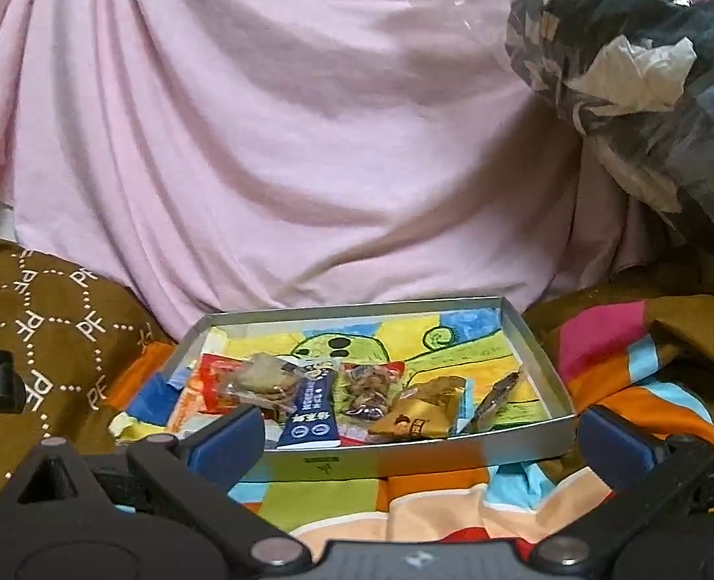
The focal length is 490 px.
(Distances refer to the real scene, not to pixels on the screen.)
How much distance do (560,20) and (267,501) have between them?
0.43m

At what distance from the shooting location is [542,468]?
0.32m

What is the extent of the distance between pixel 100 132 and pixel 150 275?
7.57 inches

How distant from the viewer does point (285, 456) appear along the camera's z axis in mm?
321

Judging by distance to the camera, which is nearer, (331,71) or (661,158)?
(661,158)

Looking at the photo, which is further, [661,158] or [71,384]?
[71,384]

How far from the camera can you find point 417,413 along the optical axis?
0.33 m

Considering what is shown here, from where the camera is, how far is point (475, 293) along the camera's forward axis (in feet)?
1.77

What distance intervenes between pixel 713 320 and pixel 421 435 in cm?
24.0

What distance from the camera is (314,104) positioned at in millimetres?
564

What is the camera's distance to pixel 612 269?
0.51 metres

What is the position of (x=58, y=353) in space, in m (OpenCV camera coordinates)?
(-0.285, 0.058, 0.400)

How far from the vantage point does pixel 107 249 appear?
1.814ft

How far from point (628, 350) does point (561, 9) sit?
28.1 cm

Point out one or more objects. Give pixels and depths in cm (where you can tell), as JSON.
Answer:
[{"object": "gold packet", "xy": [417, 417], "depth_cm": 32.5}, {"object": "clear-wrapped biscuit", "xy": [265, 389]}, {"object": "red-orange packet", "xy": [212, 375]}, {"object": "shallow grey metal tray", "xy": [539, 359], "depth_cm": 40.6}, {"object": "pink sheet", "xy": [286, 96], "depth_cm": 56.3}, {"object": "dark blue bar", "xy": [311, 412], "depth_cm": 36.2}]

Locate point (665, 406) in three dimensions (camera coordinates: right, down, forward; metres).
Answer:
(0.215, 0.084, 0.289)

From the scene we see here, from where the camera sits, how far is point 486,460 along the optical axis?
0.32 meters

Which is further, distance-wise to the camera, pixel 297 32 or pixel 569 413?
pixel 297 32
